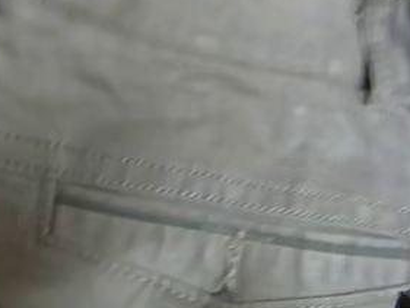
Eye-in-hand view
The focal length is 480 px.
A straight line from the slit back pocket at (228, 226) to point (101, 192) would be 5 cm long.
Out of point (395, 85) and point (201, 213), closest to the camera is point (201, 213).
From the lens, the slit back pocket at (228, 226) is about 17 cm away.
The camera is separated from point (251, 198) by 18 cm.
Point (101, 192) has a depth from the camera of 16 cm.
Measured from the camera, point (209, 105) is 18 cm away.
